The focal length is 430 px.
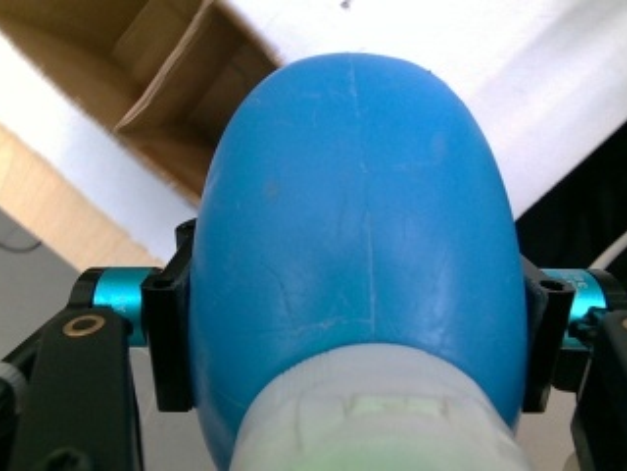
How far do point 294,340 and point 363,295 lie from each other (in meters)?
0.013

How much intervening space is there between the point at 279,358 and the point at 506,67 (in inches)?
15.93

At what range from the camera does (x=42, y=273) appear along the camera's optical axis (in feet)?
3.977

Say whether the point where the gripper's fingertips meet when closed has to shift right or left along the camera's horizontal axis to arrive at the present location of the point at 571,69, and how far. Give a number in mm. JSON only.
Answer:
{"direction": "right", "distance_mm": 226}

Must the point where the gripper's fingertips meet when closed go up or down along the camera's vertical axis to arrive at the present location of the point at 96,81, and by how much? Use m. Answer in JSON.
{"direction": "up", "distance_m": 0.116}

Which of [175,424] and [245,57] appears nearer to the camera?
[245,57]

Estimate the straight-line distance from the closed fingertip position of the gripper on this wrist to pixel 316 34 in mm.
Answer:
325

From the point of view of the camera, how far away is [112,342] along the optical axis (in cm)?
6.7

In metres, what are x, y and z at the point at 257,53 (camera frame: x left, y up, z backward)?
(0.050, 0.163, -0.381)

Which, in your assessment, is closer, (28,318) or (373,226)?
(373,226)

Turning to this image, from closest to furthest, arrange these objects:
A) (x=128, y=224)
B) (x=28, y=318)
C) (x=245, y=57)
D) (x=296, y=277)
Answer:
(x=296, y=277) → (x=245, y=57) → (x=128, y=224) → (x=28, y=318)

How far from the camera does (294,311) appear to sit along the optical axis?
6.8 cm

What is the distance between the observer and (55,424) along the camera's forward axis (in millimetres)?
52

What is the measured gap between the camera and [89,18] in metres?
0.324

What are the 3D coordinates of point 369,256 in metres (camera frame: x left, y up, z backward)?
(-0.009, -0.003, -0.070)

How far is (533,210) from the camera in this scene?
1.801ft

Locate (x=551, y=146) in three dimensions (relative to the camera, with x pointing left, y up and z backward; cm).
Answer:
(-22.4, 8.4, -40.5)

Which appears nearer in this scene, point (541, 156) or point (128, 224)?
point (541, 156)

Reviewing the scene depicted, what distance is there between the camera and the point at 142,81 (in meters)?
0.389

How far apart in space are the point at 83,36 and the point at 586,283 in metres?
0.378

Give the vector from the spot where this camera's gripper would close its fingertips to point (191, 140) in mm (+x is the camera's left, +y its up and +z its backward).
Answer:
(108, 87, -237)

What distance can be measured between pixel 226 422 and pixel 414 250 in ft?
0.139

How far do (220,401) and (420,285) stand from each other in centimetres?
3.8

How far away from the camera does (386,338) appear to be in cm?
6.6

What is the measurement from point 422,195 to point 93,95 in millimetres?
263

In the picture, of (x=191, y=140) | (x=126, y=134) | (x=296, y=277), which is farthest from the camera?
(x=191, y=140)

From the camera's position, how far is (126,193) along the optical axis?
426mm
